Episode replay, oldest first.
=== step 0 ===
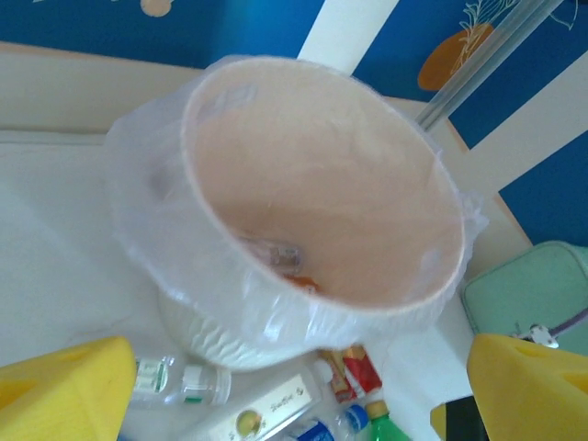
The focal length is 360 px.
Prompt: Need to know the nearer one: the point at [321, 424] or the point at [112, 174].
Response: The point at [112, 174]

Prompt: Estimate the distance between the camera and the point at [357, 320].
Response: ~23.0 cm

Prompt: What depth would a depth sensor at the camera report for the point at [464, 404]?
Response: ~33.5 cm

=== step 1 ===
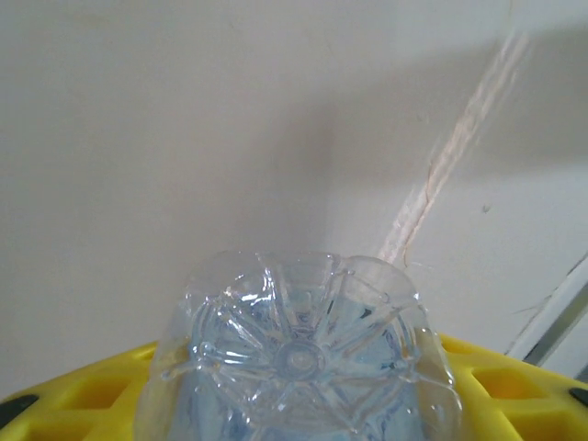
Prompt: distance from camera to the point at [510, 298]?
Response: ~17.1 cm

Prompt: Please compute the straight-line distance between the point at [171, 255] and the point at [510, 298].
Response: ~16.1 cm

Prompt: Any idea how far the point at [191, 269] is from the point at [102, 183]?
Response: ~5.4 cm

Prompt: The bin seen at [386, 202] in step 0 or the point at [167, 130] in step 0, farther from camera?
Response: The bin seen at [386, 202] in step 0

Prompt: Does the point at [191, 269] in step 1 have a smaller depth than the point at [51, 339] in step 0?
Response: Yes

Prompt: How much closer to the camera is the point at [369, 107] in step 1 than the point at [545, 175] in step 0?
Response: 51.6 cm

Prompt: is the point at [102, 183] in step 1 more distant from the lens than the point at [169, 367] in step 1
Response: Yes

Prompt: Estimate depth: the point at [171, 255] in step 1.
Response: ~16.8 cm

